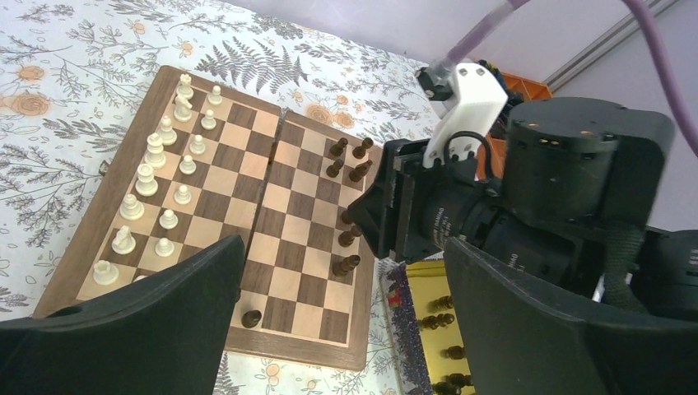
The camera sees the spot at pixel (418, 220) at a depth of 10 inches.
The range from the camera to the spot at pixel (350, 58) is 23 inches.
Out of the spot at pixel (668, 341) and the spot at pixel (349, 321), the one further from the camera is the spot at pixel (349, 321).
Along the camera's viewing axis, the spot at pixel (592, 68) is 28 inches out.
